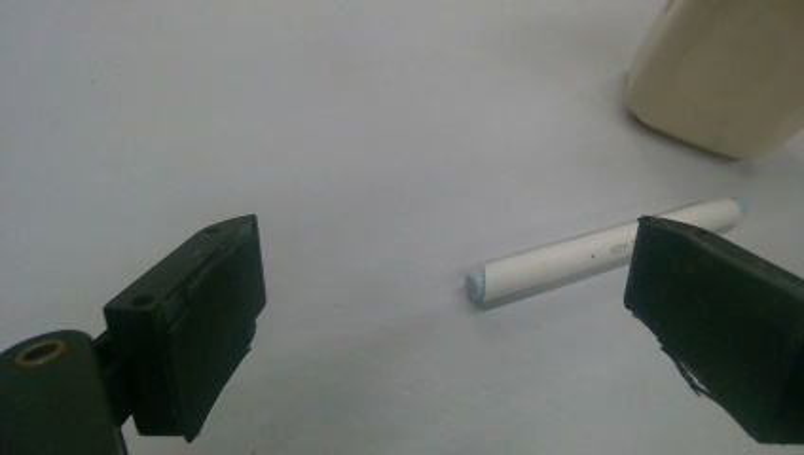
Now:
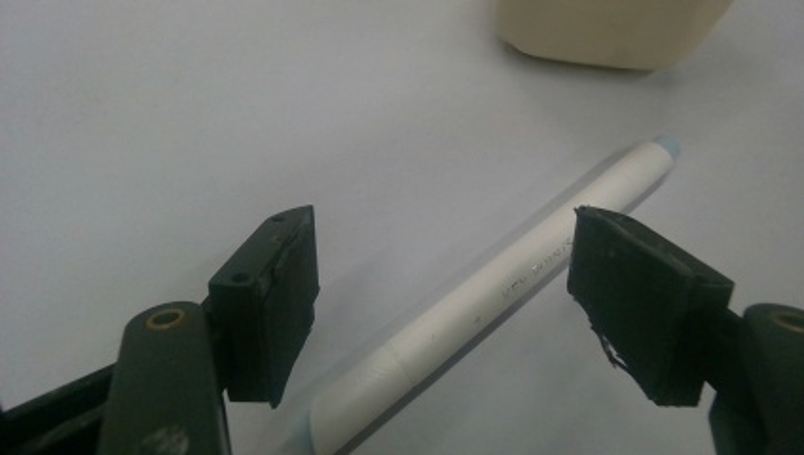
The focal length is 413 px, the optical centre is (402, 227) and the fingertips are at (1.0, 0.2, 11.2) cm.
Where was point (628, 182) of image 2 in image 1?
[699, 219]
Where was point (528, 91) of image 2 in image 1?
[640, 149]
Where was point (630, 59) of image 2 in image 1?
[722, 144]
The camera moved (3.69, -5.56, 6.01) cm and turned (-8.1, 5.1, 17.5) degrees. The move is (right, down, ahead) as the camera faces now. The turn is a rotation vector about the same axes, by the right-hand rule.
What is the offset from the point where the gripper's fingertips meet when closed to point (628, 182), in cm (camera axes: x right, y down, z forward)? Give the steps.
In image 1: (699, 219)
Lens distortion: small
Without the rotation = (699, 219) rotated by (8.1, -5.1, -17.5) degrees = (630, 82)
Disparity in y = 82 - 182 = -100 px
Pixels from centre = 82 - 227 = -145 px
Depth = (focal length · move down - pixels from centre · move ahead) / disparity = (413 · (-5.56) - (-145) · 6.01) / (-100) = (-2296.28 - (-871.45)) / (-100) = -1424.83 / (-100) = 14.2 cm
Right of the camera = (x - centre x) · depth / focal length = (628 - 402) · 14.2 / 413 = 7.8 cm
Down from the camera = (y - centre y) · depth / focal length = (182 - 227) · 14.2 / 413 = -1.5 cm
Offset = (right, down, depth) - fingertips = (7.8, -1.5, 14.2) - (1.0, 0.2, 11.2) = (6.8, -1.7, 3.0) cm
Between the fingers? no
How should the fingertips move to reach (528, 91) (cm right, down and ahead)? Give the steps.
In image 1: (640, 149)
Lens distortion: small
Without the rotation = (640, 149) rotated by (8.1, -5.1, -17.5) degrees = (561, 28)
Disparity in y = 28 - 91 = -63 px
Pixels from centre = 28 - 227 = -199 px
Depth = (focal length · move down - pixels from centre · move ahead) / disparity = (413 · (-5.56) - (-199) · 6.01) / (-63) = (-2296.28 - (-1195.99)) / (-63) = -1100.29 / (-63) = 17.5 cm
Right of the camera = (x - centre x) · depth / focal length = (528 - 402) · 17.5 / 413 = 5.3 cm
Down from the camera = (y - centre y) · depth / focal length = (91 - 227) · 17.5 / 413 = -5.8 cm
Offset = (right, down, depth) - fingertips = (5.3, -5.8, 17.5) - (1.0, 0.2, 11.2) = (4.3, -6.0, 6.3) cm
Between the fingers? no
